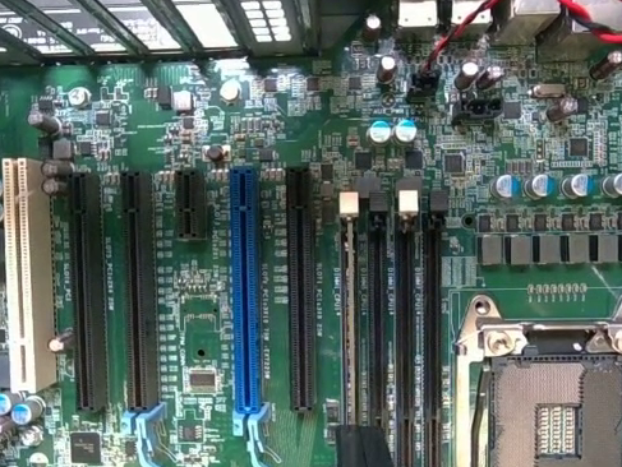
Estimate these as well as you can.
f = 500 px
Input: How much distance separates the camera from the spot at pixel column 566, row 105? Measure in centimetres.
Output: Looks like 17.4cm.
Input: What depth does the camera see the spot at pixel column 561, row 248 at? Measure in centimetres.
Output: Close to 18.2cm.
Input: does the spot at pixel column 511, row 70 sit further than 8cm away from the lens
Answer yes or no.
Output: Yes
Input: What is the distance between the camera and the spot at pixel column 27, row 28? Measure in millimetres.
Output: About 171mm.
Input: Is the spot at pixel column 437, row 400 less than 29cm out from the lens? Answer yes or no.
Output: Yes
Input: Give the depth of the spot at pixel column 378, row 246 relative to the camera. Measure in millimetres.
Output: About 187mm from the camera.
